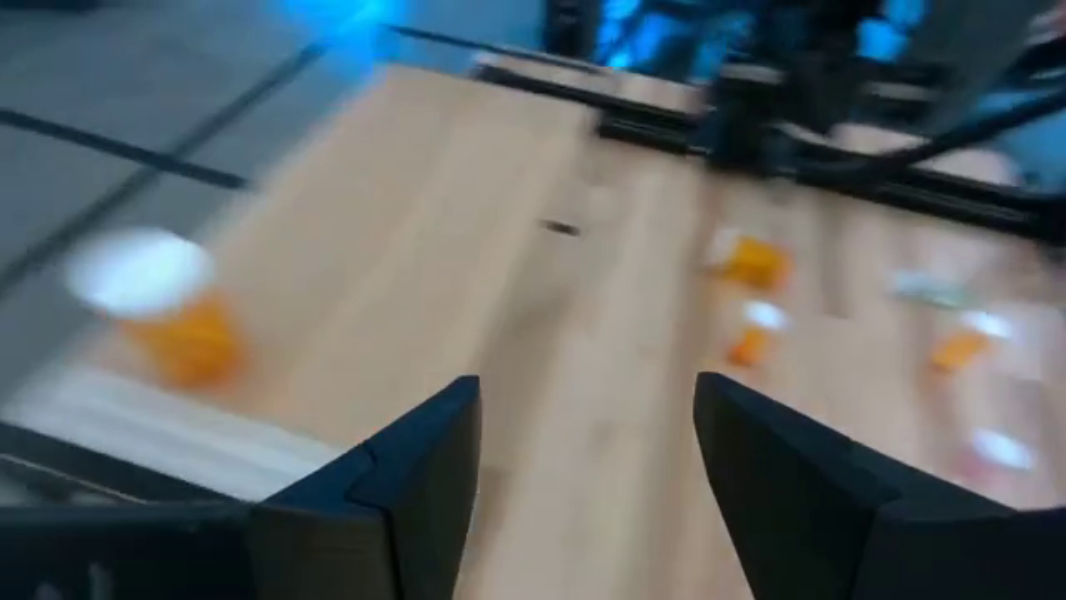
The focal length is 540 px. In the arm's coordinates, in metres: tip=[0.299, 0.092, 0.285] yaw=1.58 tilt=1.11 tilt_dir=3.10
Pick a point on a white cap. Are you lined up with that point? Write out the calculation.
White cap: pixel (139, 272)
Where the gripper would land if lowered vertically: below the picture
Gap right in the picture ≈ -0.175 m
Gap up in the picture ≈ 0.106 m
Picture right, in the arm's axes = (cos(yaw), sin(yaw)) = (cos(1.58), sin(1.58)) = (-0.009, 1.000)
Picture up, in the arm's axes = (-sin(yaw), cos(yaw)) = (-1.000, -0.009)
Move = gap right × picture right + gap up × picture up = -0.175 × (-0.009, 1.000) + 0.106 × (-1.000, -0.009) = (-0.104, -0.176) m
New position = tip + move = (0.299, 0.092) + (-0.104, -0.176) = (0.195, -0.084) m
Distance to move = √((-0.104)² + (-0.176)²) = 0.204 m
Lined up (within 0.02 m)? 0.204 ≥ 0.02, so no
